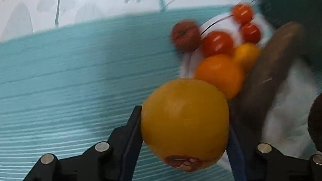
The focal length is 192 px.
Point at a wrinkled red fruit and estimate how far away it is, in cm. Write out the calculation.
Position in the image: (185, 39)
Edge pixels: (183, 20), (188, 53)
Size in the image = √((188 − 183)² + (53 − 20)²) = 33 px
Physical size ≈ 3.2 cm
Distance from the camera = focal length × physical size ÷ size in the image = 192 × 3.2 ÷ 33 = 18.6 cm
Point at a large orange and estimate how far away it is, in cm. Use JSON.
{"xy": [185, 123], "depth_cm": 8.8}
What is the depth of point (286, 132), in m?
0.195
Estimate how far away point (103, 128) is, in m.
0.157
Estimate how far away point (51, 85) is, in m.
0.157
